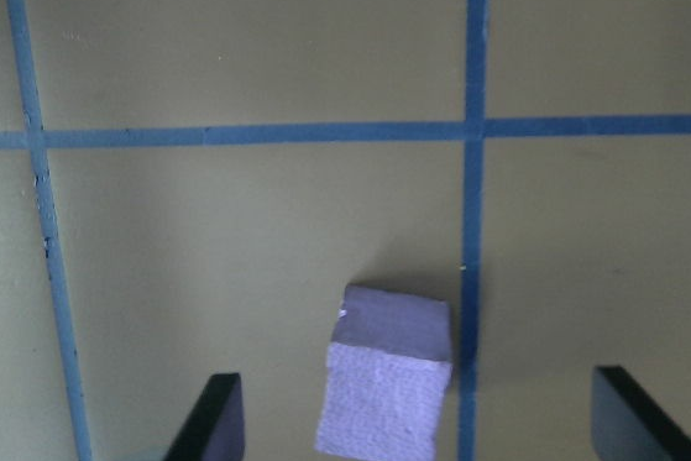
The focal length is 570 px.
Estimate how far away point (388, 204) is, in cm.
32.1
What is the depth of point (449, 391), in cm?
34.2
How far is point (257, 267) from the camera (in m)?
0.337
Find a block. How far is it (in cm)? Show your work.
Pixel: (387, 386)
Edge pixels: (327, 367), (446, 388)
Size in pixels = sqrt((446 - 327)^2 + (388 - 367)^2) = 121 px
True size ≈ 5.8 cm
Distance from the camera = focal length * true size / size in pixels = 570 * 5.8 / 121 = 27.3 cm
